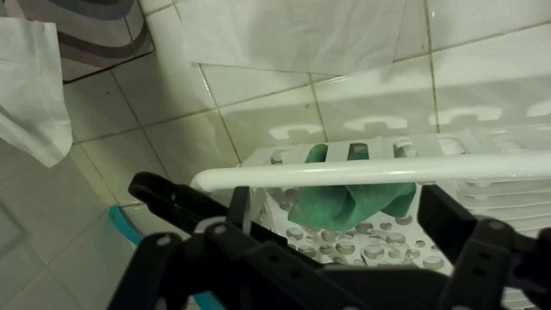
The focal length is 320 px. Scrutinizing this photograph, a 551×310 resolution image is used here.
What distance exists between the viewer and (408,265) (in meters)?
0.397

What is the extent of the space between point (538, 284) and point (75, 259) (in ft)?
1.631

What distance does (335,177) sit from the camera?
0.771 ft

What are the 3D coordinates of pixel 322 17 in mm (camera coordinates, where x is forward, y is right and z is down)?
(293, 42, -129)

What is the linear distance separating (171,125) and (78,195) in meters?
0.190

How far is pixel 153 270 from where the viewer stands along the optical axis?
9.2 cm

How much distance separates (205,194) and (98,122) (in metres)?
0.236

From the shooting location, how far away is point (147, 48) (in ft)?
1.092

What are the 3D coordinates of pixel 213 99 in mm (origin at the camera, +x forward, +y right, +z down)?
(360, -73, -66)

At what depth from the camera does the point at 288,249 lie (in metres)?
0.330

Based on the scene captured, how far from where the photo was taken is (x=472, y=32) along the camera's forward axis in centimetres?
27.1

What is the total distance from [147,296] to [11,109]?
0.716 feet

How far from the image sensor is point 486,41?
0.893 ft

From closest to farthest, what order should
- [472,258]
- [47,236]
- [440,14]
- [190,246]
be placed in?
1. [472,258]
2. [190,246]
3. [440,14]
4. [47,236]

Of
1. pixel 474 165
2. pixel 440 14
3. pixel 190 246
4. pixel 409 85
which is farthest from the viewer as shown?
pixel 409 85

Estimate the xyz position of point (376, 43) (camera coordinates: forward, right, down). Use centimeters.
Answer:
(29.2, 9.1, -10.5)

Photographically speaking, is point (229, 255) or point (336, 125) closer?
point (229, 255)

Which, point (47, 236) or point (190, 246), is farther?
point (47, 236)

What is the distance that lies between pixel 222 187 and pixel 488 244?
20.2cm

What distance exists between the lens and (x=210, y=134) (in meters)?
0.384

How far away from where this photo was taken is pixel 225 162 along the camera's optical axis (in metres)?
0.401

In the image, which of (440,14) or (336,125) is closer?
(440,14)

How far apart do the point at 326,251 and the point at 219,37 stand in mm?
293
